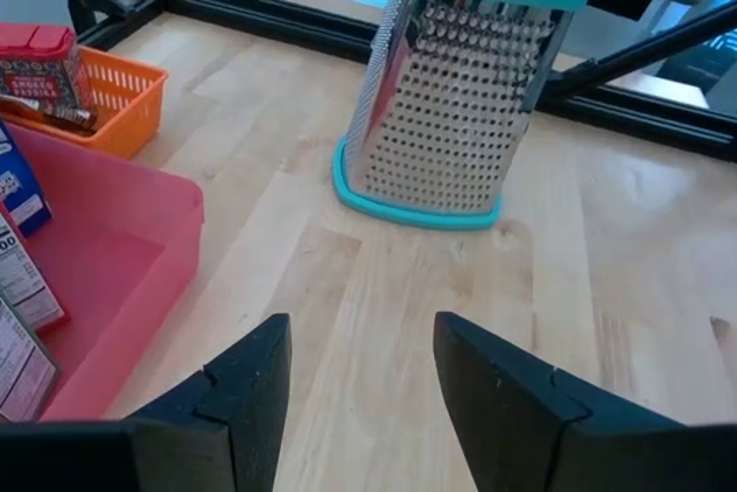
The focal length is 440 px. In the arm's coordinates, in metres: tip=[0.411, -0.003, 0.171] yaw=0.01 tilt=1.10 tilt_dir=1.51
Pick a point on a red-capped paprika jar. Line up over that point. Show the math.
Red-capped paprika jar: at (29, 52)
Where the gripper would land: below the image
Error right in the image ≈ -0.221 m
Error up in the image ≈ 0.275 m
Image right, in the arm's axes = (cos(yaw), sin(yaw)) = (cos(0.01), sin(0.01)) = (1.000, 0.010)
Image up, in the arm's axes = (-sin(yaw), cos(yaw)) = (-0.010, 1.000)
Move = error right × image right + error up × image up = -0.221 × (1.000, 0.010) + 0.275 × (-0.010, 1.000) = (-0.224, 0.273) m
Goal = tip + move = (0.411, -0.003) + (-0.224, 0.273) = (0.187, 0.270) m
Length of the move = √((-0.224)² + 0.273²) = 0.353 m
Lined up to begin with (within 0.02 m)? 0.353 ≥ 0.02, so no
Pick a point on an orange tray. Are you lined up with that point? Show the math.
Orange tray: at (126, 81)
Where the gripper would land: below the image
Error right in the image ≈ -0.169 m
Error up in the image ≈ 0.318 m
Image right, in the arm's axes = (cos(yaw), sin(yaw)) = (cos(0.01), sin(0.01)) = (1.000, 0.010)
Image up, in the arm's axes = (-sin(yaw), cos(yaw)) = (-0.010, 1.000)
Move = error right × image right + error up × image up = -0.169 × (1.000, 0.010) + 0.318 × (-0.010, 1.000) = (-0.172, 0.316) m
Goal = tip + move = (0.411, -0.003) + (-0.172, 0.316) = (0.239, 0.313) m
Length of the move = √((-0.172)² + 0.316²) = 0.360 m
Lined up (within 0.02 m)? 0.360 ≥ 0.02, so no
